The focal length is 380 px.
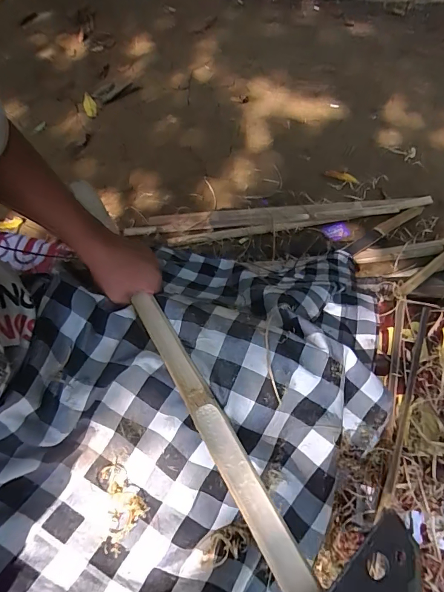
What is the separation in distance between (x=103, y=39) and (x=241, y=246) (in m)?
1.533

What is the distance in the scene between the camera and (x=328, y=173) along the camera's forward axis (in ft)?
4.287

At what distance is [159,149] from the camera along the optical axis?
1441mm

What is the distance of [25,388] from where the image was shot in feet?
1.236

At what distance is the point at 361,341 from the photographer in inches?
24.21

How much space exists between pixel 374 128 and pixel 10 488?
151.5cm

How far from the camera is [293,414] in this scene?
0.442 metres

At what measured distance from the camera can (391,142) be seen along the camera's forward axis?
136.3cm

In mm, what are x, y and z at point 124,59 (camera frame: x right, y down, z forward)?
(-456, -1105, 1783)

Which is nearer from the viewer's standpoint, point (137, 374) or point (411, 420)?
point (137, 374)

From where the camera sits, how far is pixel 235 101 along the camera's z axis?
61.00 inches

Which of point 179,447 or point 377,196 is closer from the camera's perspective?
point 179,447

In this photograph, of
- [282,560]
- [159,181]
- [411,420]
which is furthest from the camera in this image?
[159,181]

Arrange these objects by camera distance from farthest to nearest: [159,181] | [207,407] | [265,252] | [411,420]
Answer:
1. [159,181]
2. [265,252]
3. [411,420]
4. [207,407]

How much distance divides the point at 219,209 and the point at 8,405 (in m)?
1.017

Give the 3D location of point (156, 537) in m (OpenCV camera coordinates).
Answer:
(-0.070, 0.257, 0.407)

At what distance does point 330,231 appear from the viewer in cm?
124.1

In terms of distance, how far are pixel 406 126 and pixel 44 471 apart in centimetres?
152.1

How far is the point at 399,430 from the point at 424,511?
106mm

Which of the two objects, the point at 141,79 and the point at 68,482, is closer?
the point at 68,482

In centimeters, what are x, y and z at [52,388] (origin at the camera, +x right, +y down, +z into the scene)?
(-18.9, 10.4, 42.7)

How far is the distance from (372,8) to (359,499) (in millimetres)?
2038

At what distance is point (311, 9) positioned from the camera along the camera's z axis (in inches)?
70.94
